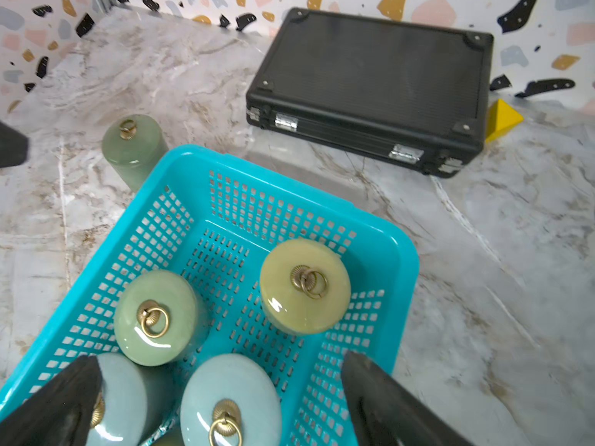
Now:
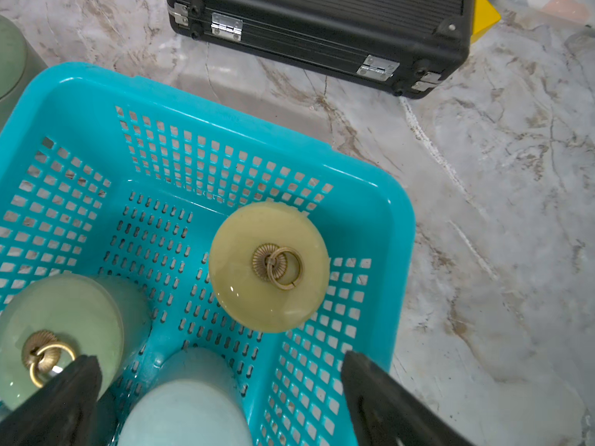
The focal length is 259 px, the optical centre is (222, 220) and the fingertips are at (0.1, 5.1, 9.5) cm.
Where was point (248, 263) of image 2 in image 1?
[287, 277]
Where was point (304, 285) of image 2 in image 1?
[328, 297]
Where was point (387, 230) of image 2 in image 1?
[396, 267]
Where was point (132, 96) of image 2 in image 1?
[221, 165]
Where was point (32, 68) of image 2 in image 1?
[161, 146]
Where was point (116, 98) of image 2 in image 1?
[212, 165]
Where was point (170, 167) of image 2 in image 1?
[237, 213]
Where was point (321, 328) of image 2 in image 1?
[345, 346]
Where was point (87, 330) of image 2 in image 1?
[177, 305]
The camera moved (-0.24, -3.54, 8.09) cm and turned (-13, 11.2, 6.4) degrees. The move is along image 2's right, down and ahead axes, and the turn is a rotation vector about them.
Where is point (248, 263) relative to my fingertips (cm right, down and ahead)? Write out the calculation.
In image 1: (287, 277)
Lens distortion: small
With the camera's turn undone = (287, 277) rotated by (13, -11.2, -6.4) degrees = (237, 212)
Parallax in y = 212 - 263 = -51 px
Pixels from centre = 212 - 220 = -8 px
Depth = (focal length × move down - pixels from centre × move ahead) / parallax = (259 × (-3.54) - (-8) × 8.09) / (-51) = (-916.86 - (-64.72)) / (-51) = -852.14 / (-51) = 16.7 cm
Right of the camera ≈ 1.7 cm
Down from the camera ≈ 2.6 cm
From the fingertips = (right, down, depth) - fingertips = (1.7, 2.6, 16.7) - (0.1, 5.1, 9.5) = (1.6, -2.5, 7.2) cm
Would closing now pinch that exact spot? no
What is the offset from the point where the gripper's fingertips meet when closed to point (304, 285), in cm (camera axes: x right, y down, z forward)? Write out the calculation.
In image 1: (328, 297)
Lens distortion: small
With the camera's turn undone = (328, 297) rotated by (13, -11.2, -6.4) degrees = (274, 225)
Parallax in y = 225 - 285 = -60 px
Pixels from centre = 225 - 220 = 5 px
Depth = (focal length × move down - pixels from centre × move ahead) / parallax = (259 × (-3.54) - 5 × 8.09) / (-60) = (-916.86 - 40.45) / (-60) = -957.31 / (-60) = 16.0 cm
Right of the camera ≈ 5.1 cm
Down from the camera ≈ 3.8 cm
From the fingertips = (right, down, depth) - fingertips = (5.1, 3.8, 16.0) - (0.1, 5.1, 9.5) = (5.0, -1.3, 6.5) cm
Would closing now pinch that exact spot? no
